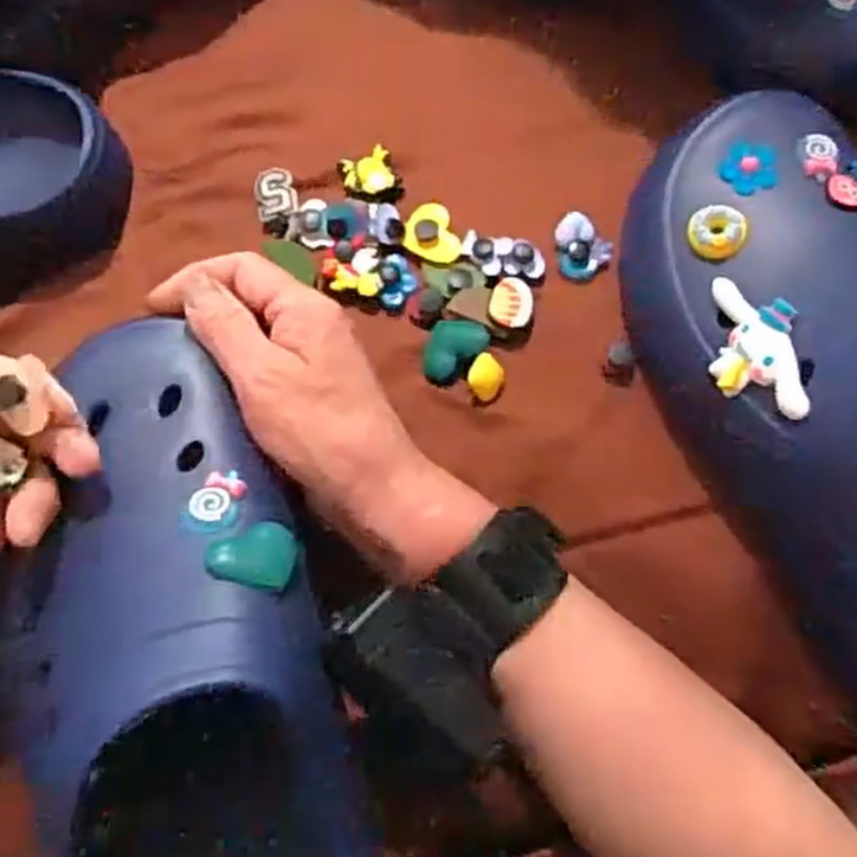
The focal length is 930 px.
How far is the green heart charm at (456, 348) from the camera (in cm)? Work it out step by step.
Opposite edges: (423, 346), (490, 346)
Actual size ≈ 3.0 cm
Size in pixels = 490 - 423 = 67 px
Depth = focal length * actual size / size in pixels = 930 * 3.0 / 67 = 41.6 cm
